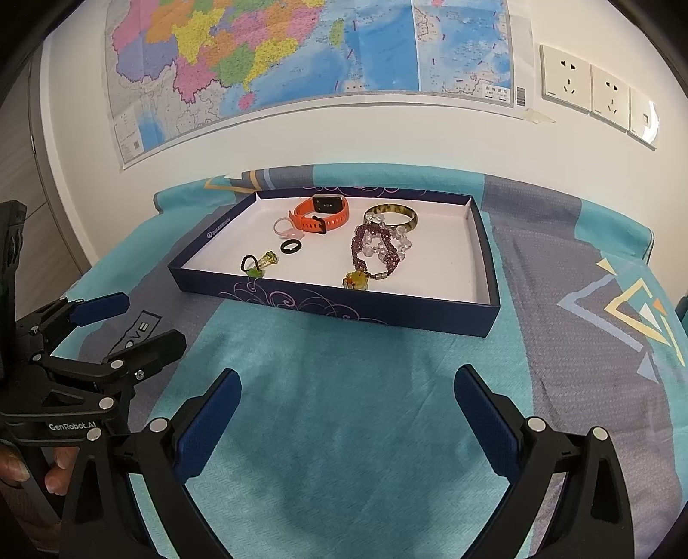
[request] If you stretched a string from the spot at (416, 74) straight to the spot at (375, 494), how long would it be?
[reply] about 429 mm
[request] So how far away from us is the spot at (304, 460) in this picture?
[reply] about 122 mm
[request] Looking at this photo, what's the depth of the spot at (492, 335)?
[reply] about 167 mm
